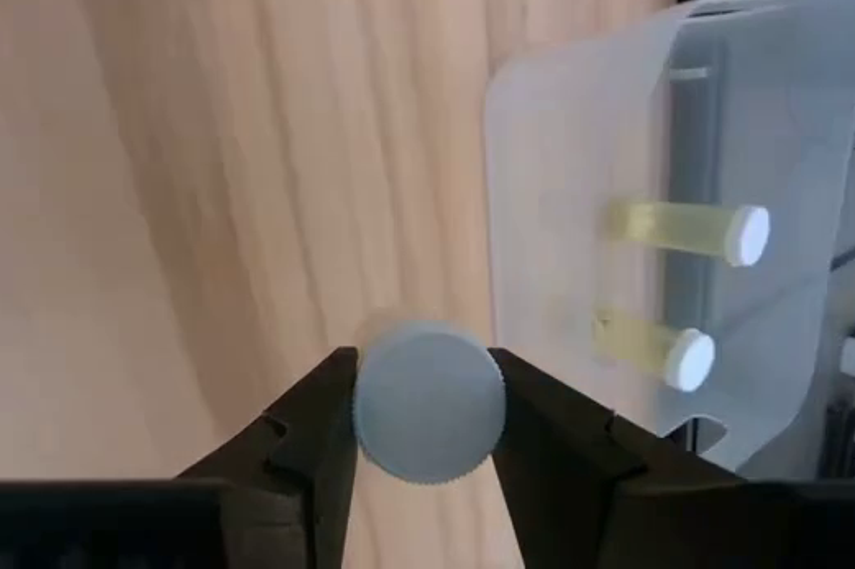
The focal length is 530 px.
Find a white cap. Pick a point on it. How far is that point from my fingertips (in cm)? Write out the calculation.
Where the fingertips would meet: at (429, 366), depth ≈ 10.9 cm
White cap: at (747, 233), depth ≈ 22.9 cm
Forward = object depth − fingertip depth = 22.9 − 10.9 = 12.0 cm
Right of the fingertips ≈ 15.0 cm
Down from the fingertips ≈ -3.7 cm
Distance = √(forward² + right² + down²) = √(12.0² + 15.0² + (-3.7)²) = 19.6 cm
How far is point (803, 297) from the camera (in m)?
0.257
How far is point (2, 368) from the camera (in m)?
0.154
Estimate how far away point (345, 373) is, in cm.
9.1
